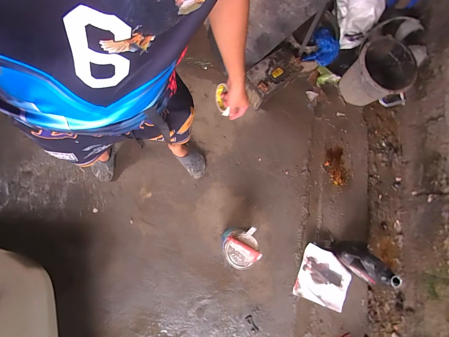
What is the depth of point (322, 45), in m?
1.278
